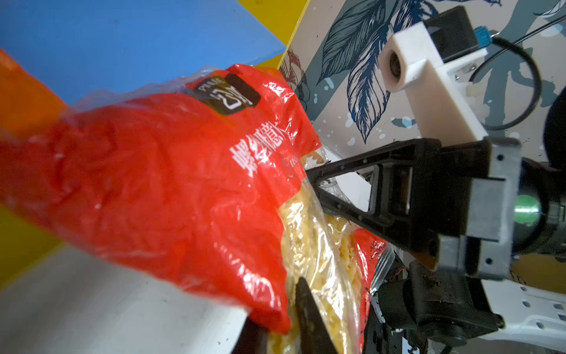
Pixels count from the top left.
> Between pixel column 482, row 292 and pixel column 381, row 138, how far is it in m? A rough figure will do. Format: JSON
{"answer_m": 0.34}
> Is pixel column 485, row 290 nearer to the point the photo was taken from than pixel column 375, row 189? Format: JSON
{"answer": false}
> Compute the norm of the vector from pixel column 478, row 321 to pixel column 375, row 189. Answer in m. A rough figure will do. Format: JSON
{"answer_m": 0.21}
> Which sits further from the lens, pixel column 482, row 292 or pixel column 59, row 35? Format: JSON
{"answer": "pixel column 482, row 292"}
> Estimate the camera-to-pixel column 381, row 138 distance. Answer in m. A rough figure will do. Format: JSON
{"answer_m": 0.50}
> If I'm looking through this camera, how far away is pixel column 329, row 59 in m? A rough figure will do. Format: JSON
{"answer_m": 0.44}
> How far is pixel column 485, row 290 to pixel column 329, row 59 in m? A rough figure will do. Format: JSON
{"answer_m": 0.44}
